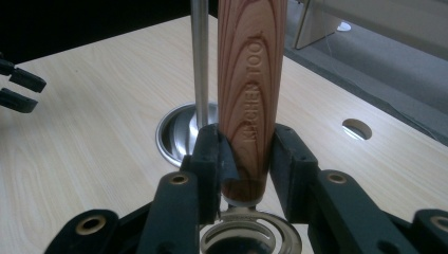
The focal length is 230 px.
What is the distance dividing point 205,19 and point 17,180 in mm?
322

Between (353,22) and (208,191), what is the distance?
67.47 inches

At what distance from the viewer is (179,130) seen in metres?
0.372

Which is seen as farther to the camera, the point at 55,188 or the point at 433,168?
the point at 433,168

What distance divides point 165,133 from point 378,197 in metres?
0.325

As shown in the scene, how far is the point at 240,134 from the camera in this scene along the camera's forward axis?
9.1cm

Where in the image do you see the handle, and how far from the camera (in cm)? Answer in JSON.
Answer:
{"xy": [252, 90], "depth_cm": 8.5}

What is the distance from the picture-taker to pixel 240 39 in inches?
3.11

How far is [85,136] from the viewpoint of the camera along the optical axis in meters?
0.358

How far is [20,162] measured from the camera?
0.322m

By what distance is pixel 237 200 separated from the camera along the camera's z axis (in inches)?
4.05

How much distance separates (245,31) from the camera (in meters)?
0.078

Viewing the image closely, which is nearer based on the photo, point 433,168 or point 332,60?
point 433,168

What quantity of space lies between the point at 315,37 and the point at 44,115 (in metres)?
1.924

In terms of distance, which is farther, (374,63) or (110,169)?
(374,63)

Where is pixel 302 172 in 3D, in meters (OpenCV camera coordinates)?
(0.026, 0.015, 0.075)

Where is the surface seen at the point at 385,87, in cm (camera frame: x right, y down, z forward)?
(110.3, -26.7, 154.6)

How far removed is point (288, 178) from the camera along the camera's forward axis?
0.077m
